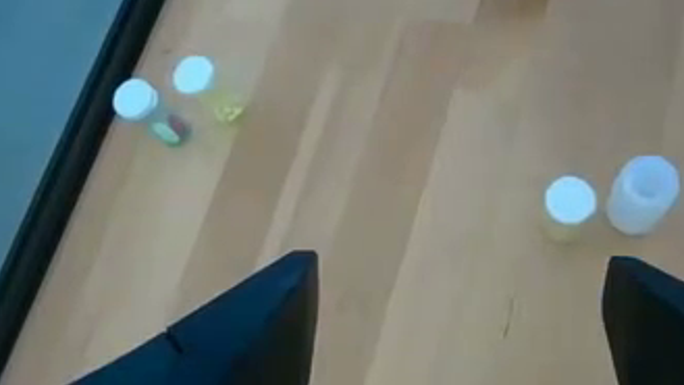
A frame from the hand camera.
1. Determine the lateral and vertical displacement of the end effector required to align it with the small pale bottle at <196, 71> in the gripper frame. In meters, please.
Move the gripper 0.144 meters left and 0.033 meters down.
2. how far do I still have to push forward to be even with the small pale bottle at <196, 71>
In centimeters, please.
It's 33.1 centimeters.
